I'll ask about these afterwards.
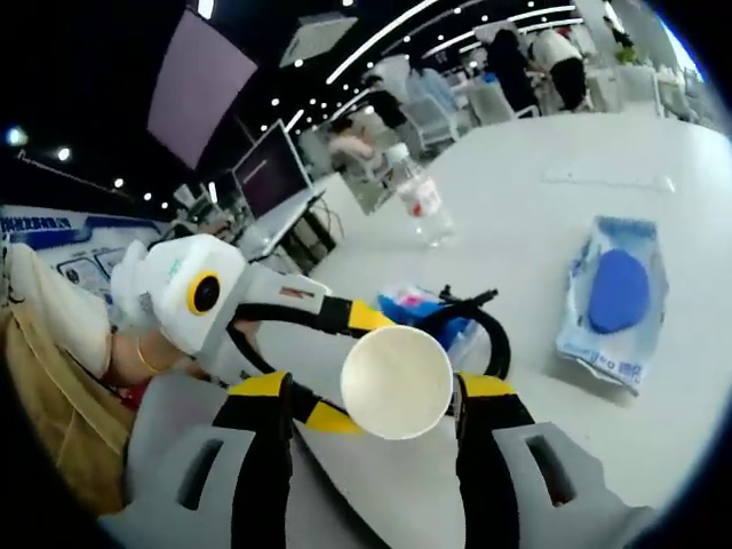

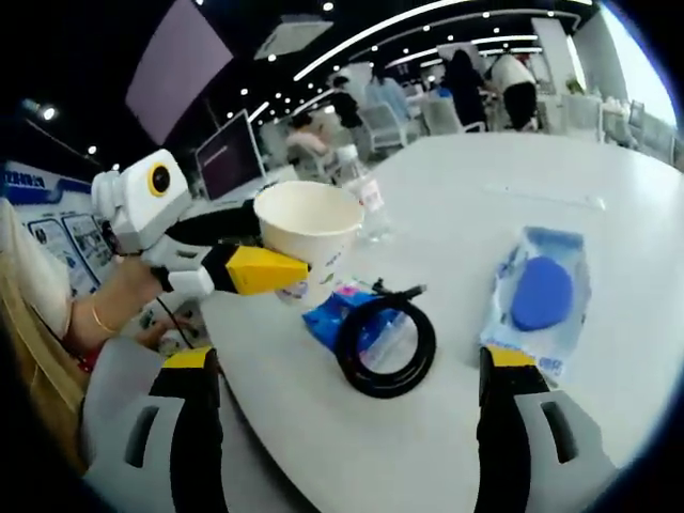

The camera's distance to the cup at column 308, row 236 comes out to 0.12 metres.
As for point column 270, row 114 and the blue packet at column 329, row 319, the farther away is point column 270, row 114.
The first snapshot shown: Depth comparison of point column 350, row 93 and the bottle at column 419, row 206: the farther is point column 350, row 93.
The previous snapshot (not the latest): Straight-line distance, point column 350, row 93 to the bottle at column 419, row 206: 5.02 metres.
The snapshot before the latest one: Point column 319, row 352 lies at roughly 0.35 metres from the camera.
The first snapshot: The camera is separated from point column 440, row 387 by 0.13 metres.
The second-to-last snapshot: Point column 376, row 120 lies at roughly 2.95 metres from the camera.
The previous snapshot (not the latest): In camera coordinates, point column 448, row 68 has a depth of 2.26 metres.
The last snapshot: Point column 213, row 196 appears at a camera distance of 0.74 metres.
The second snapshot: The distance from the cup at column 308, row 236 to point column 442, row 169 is 0.59 metres.
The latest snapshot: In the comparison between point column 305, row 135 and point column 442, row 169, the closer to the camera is point column 442, row 169.
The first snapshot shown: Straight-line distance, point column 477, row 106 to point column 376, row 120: 1.40 metres.
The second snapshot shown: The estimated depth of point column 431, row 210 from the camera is 0.43 metres.
